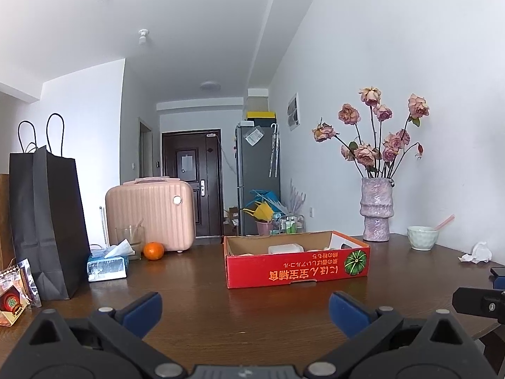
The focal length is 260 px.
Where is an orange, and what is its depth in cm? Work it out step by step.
Location: (153, 251)
Endpoints: (142, 251), (165, 251)
Size in the image = 165 − 142 = 23 px
Actual size ≈ 7.0 cm
Depth = focal length × actual size / size in the image = 260 × 7.0 / 23 = 79.1 cm
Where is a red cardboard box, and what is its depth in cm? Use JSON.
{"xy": [297, 270], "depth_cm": 53.1}
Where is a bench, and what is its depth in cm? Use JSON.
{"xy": [195, 293], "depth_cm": 50.9}
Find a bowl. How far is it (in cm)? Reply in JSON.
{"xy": [422, 237], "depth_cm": 70.7}
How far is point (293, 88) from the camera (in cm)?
248.9
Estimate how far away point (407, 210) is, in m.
0.97
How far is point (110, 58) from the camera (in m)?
2.40
